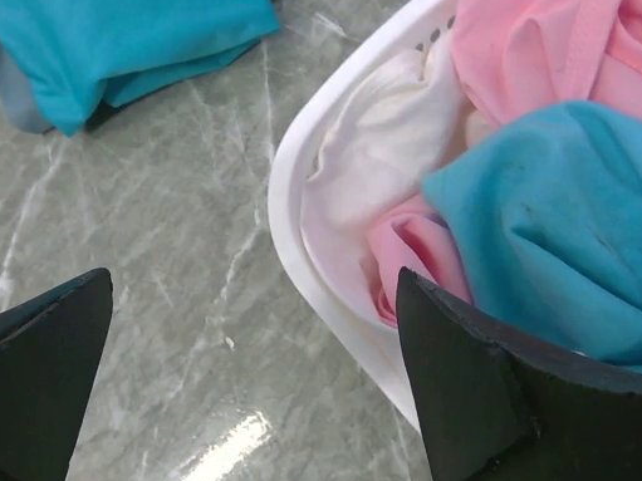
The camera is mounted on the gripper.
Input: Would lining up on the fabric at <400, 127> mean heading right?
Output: Yes.
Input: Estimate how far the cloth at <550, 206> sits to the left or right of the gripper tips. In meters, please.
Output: Right by 0.112 m.
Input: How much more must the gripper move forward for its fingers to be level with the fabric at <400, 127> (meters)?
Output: 0.116 m.
